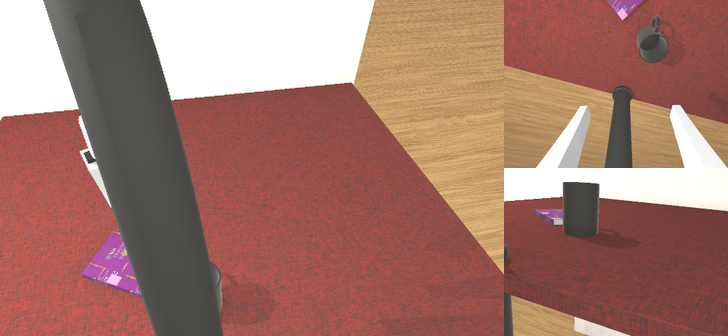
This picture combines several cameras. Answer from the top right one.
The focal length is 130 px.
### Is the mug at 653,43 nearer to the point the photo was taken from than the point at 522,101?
Yes.

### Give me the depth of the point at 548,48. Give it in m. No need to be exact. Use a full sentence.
Relative to the camera, the point at 548,48 sits at a depth of 0.49 metres.

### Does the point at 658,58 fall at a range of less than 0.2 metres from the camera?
No.

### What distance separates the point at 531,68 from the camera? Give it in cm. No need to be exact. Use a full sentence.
Measured from the camera, the point at 531,68 is 54 centimetres away.

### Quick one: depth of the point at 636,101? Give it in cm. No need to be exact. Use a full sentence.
The point at 636,101 appears at a camera distance of 176 centimetres.

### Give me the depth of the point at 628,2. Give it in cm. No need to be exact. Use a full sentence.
The point at 628,2 appears at a camera distance of 37 centimetres.

